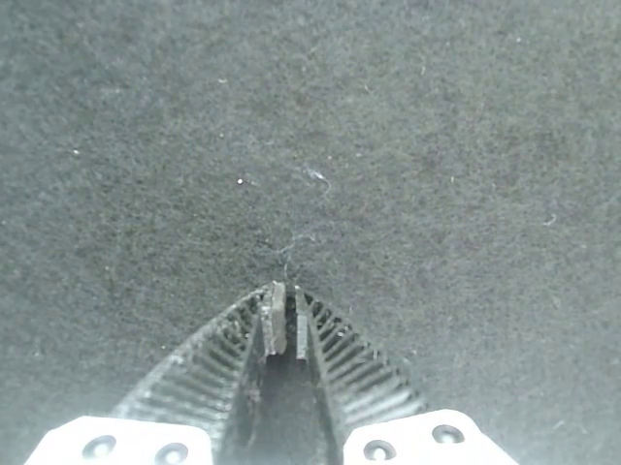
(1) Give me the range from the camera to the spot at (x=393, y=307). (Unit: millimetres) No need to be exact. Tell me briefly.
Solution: The camera is 128 mm from the spot at (x=393, y=307).
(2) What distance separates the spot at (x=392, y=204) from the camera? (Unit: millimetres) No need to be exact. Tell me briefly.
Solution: It's 124 mm away.
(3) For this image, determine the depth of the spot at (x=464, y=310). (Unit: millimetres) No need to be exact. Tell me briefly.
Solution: I'd say 128 mm.
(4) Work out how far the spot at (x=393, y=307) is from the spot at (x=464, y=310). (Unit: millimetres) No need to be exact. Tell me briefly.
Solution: Just about 20 mm.
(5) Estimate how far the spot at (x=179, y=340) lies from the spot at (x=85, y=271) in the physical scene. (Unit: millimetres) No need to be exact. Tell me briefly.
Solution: ~33 mm
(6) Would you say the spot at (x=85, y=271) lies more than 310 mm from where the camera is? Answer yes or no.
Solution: no
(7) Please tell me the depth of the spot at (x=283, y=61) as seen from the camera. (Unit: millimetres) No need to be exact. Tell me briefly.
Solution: The camera is 119 mm from the spot at (x=283, y=61).
